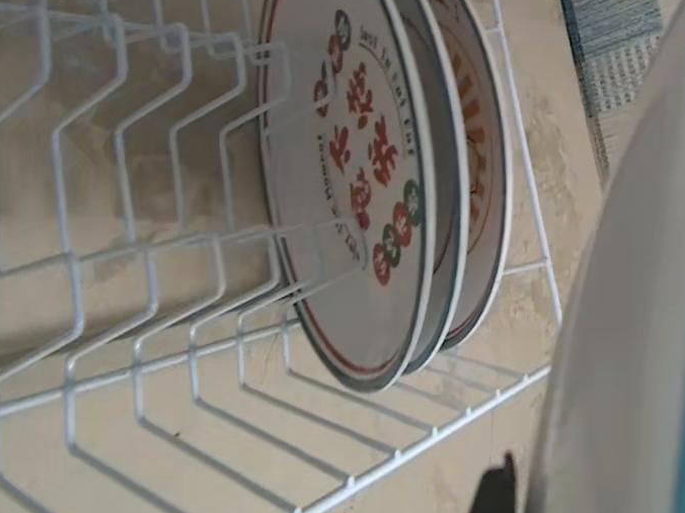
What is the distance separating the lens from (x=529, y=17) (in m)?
0.672

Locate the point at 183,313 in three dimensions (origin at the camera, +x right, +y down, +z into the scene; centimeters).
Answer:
(-7.0, 2.2, 37.9)

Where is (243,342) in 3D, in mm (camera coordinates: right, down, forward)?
(-46, 39, 406)

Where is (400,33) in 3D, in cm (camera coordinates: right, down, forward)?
(2.1, -7.8, 25.3)

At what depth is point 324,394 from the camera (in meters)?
0.440

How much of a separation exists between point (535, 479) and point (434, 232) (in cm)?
19.7

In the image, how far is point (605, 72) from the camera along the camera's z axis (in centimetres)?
76.7

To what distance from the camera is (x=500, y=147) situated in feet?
0.914

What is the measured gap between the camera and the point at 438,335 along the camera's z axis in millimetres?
289

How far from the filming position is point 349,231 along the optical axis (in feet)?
1.150

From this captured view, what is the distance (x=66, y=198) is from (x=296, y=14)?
12.8 cm

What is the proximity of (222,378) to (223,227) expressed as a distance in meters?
0.073

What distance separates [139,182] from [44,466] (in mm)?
119

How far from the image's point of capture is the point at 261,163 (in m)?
0.426

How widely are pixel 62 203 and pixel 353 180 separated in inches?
4.82

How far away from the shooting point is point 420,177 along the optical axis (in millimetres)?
274

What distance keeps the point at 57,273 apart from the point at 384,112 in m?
0.155

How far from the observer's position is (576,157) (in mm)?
697
